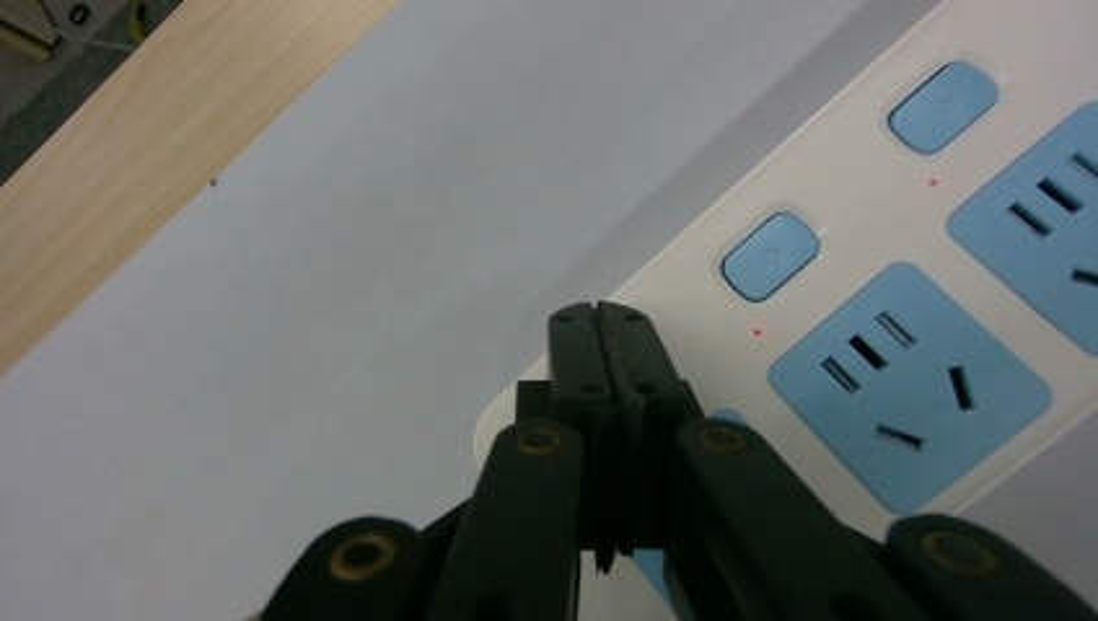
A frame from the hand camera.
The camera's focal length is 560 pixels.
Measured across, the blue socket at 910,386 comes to 0.034 m.
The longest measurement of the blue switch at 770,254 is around 0.019 m.
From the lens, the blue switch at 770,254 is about 0.110 m away.
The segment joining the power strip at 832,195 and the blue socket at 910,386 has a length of 0.038 m.
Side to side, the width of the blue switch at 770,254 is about 0.012 m.
